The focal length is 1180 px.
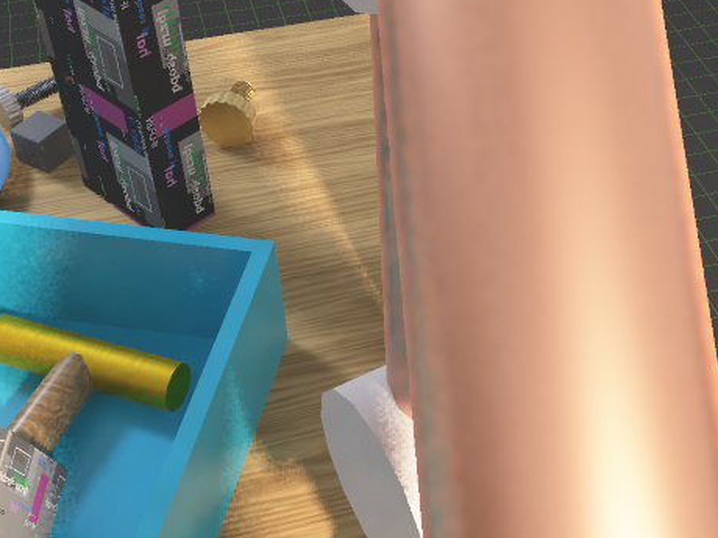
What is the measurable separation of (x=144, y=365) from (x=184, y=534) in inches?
4.77

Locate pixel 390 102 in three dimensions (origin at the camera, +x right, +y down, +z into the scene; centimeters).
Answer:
(0.7, -3.4, 24.1)

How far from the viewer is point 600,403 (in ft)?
0.651

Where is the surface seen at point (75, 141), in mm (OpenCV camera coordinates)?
(-176, -80, 748)

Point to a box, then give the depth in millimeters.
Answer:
[120,72], 651 millimeters

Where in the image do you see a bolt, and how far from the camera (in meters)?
(230, 116), 0.781 meters

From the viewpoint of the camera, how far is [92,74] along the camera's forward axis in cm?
67.8

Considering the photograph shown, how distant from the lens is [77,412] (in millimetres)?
624

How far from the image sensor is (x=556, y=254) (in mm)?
206

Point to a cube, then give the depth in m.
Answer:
[42, 141], 0.772 m

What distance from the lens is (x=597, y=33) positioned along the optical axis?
219mm

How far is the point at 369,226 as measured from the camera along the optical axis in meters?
0.737

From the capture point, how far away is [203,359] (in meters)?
0.660

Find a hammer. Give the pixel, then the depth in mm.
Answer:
(39,424), 602 mm

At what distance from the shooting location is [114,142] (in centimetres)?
70.7
